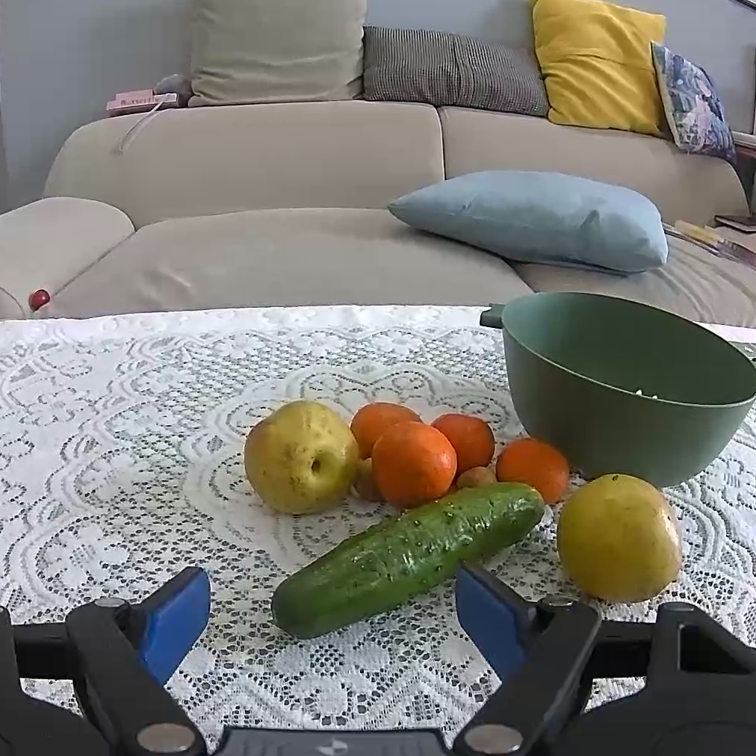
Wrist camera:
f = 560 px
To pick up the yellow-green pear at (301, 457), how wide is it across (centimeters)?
6.1 cm

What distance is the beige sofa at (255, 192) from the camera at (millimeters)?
1212 mm

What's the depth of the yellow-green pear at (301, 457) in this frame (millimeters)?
287 mm

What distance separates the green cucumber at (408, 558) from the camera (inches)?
9.7 in

